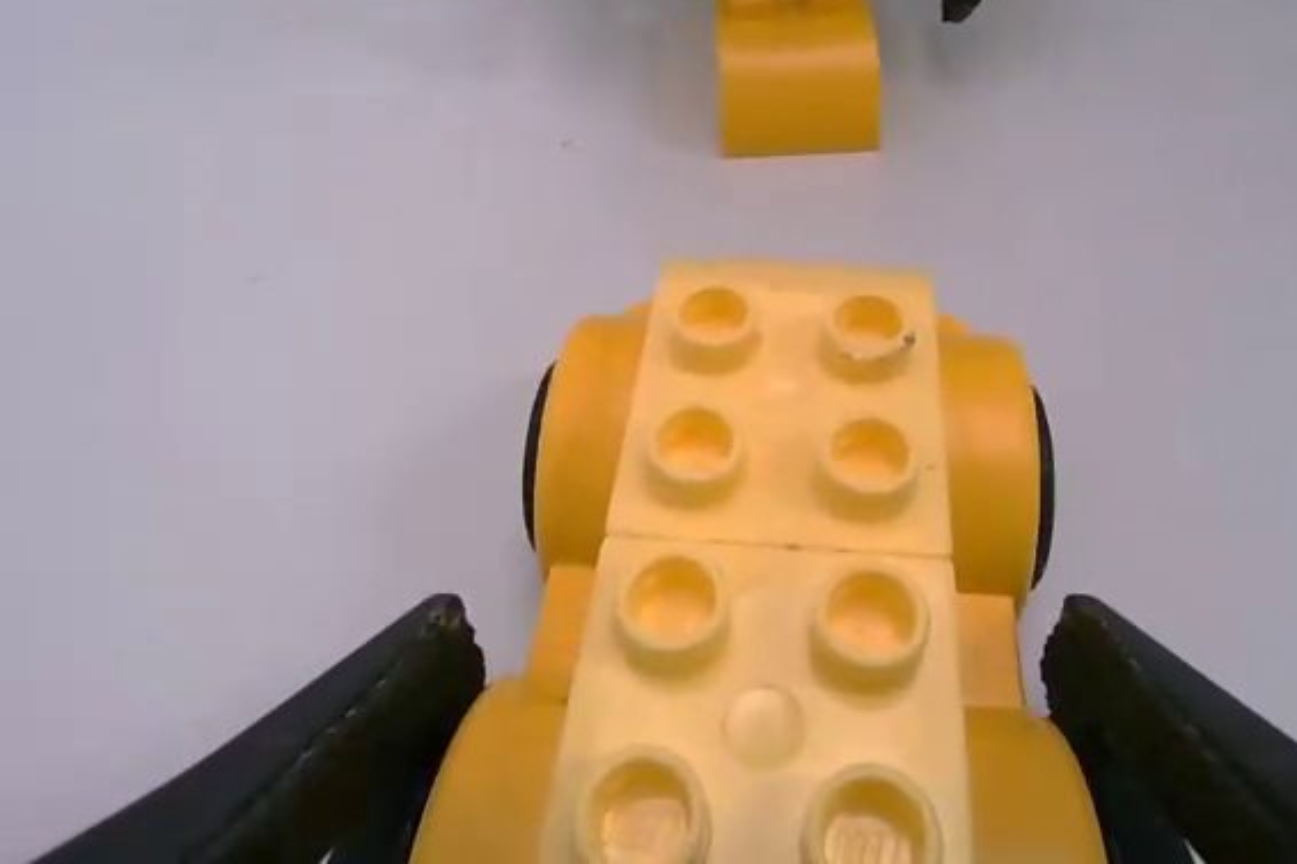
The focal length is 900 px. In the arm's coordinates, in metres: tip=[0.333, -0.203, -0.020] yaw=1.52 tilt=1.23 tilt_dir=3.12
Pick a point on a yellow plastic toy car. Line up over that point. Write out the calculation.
Yellow plastic toy car: at (784, 395)
Where the gripper would land: (757, 646)
Gap right in the image ≈ 0.004 m
Gap up in the image ≈ 0.015 m
Image right, in the arm's axes = (cos(yaw), sin(yaw)) = (cos(1.52), sin(1.52)) = (0.051, 0.999)
Image up, in the arm's axes = (-sin(yaw), cos(yaw)) = (-0.999, 0.051)
Move = gap right * image right + gap up * image up = 0.004 * (0.051, 0.999) + 0.015 * (-0.999, 0.051) = (-0.015, 0.005) m
Target = tip + move = (0.333, -0.203) + (-0.015, 0.005) = (0.318, -0.198) m
Length of the move = sqrt((-0.015)^2 + 0.005^2) = 0.016 m
Already lined up (within 0.02 m)? 0.016 < 0.02, so yes
